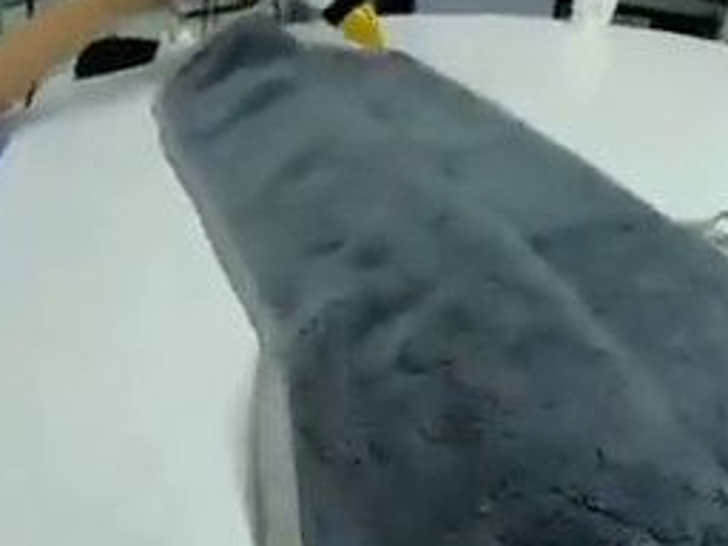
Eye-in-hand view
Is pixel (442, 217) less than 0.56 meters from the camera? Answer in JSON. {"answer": true}
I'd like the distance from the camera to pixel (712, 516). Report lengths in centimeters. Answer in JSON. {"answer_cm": 12.4}
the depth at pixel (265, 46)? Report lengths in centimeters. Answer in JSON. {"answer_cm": 51.1}
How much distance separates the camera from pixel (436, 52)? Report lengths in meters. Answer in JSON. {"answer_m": 0.577}
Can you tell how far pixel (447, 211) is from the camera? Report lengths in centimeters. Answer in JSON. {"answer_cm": 26.0}
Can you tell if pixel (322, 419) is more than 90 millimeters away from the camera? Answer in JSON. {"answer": true}
